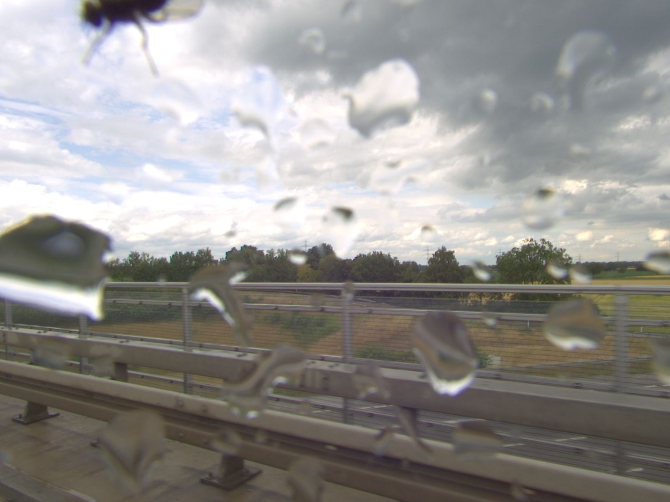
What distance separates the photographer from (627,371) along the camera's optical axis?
39422mm

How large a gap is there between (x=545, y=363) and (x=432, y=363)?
14295mm

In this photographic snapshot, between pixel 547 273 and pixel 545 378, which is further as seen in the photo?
pixel 547 273

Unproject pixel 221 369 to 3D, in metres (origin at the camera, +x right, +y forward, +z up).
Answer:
(-10.07, 42.89, -10.21)

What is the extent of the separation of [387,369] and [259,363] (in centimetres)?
1252

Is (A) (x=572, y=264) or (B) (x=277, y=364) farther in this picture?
(A) (x=572, y=264)

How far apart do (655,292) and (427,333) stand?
222 feet

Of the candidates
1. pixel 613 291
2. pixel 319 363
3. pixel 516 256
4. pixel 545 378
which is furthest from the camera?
pixel 516 256

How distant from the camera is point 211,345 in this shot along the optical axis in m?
4.87

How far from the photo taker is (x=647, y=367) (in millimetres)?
41007

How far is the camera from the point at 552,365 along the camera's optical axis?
4114cm

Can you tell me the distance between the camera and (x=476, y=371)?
39.5 meters

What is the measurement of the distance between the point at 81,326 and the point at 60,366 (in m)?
0.90

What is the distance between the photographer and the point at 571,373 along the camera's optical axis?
131 feet

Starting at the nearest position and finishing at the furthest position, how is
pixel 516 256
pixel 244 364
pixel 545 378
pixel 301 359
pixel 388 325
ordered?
pixel 545 378 → pixel 244 364 → pixel 301 359 → pixel 388 325 → pixel 516 256

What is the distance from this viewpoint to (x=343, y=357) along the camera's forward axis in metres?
46.1

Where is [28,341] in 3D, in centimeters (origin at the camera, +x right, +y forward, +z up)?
(-294, 466, -84)

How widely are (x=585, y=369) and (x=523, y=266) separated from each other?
3761 cm

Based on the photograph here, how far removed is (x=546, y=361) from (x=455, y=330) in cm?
2007

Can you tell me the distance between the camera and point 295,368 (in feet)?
143

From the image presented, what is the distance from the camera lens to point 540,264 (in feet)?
253

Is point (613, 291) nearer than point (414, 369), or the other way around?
point (613, 291)

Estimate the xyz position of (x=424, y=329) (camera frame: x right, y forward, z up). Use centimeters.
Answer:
(1347, 7139, -1123)
